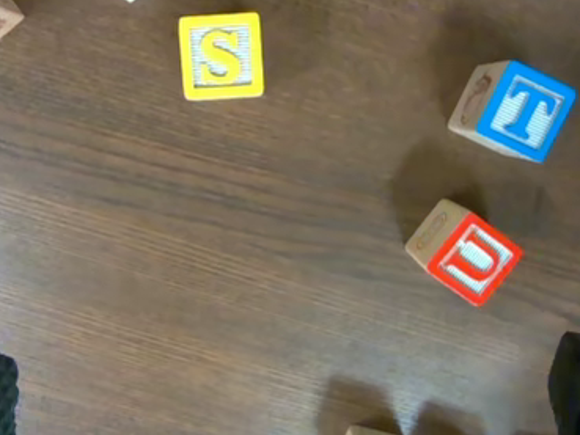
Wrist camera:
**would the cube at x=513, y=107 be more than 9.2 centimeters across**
no

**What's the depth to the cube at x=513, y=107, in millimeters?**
195 millimeters

